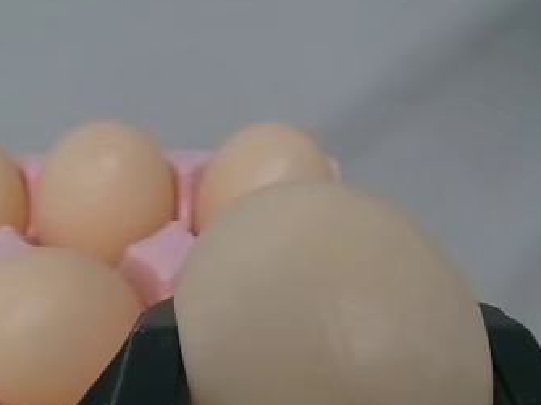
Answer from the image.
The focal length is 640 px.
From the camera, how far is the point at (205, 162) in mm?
184 mm

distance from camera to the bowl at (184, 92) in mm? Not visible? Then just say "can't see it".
can't see it

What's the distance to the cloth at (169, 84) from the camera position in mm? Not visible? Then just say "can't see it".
can't see it

